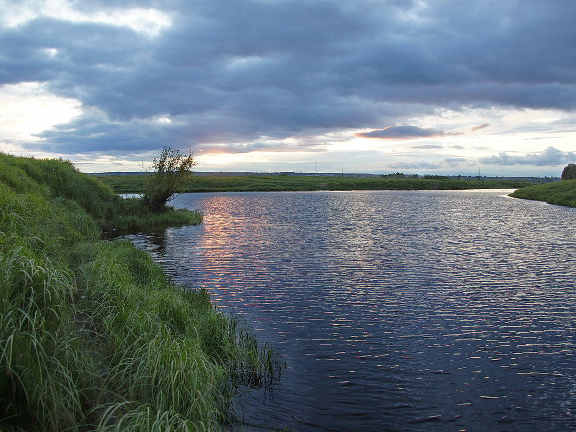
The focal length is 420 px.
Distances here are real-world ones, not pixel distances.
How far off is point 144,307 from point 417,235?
27.1m

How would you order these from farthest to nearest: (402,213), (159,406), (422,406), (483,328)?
(402,213), (483,328), (422,406), (159,406)

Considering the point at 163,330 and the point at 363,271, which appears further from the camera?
the point at 363,271

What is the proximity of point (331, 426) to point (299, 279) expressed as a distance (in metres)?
11.2

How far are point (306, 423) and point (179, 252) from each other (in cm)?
1966

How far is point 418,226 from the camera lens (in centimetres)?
3989

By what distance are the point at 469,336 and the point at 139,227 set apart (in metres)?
32.0

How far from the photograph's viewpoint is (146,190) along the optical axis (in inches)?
1721

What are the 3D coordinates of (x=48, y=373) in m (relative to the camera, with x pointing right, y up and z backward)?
(-3.33, -2.19, -5.68)

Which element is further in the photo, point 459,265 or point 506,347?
point 459,265

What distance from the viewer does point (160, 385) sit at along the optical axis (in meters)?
6.99

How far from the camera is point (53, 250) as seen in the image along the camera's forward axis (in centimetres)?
1218

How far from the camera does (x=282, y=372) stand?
10.2m

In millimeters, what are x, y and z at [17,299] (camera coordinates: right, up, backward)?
(-4148, -1279, -6229)

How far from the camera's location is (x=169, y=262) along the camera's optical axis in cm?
2319

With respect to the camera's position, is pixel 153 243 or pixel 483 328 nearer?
pixel 483 328

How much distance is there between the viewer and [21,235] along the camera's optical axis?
1149cm

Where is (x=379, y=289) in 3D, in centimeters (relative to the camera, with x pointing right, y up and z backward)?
(388, -314, -1783)

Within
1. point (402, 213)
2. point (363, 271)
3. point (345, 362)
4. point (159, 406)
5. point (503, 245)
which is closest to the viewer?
point (159, 406)

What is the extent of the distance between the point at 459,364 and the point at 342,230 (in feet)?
87.8

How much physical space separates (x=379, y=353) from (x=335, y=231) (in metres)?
25.5

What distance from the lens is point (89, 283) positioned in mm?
11261

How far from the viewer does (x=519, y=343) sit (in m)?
12.3
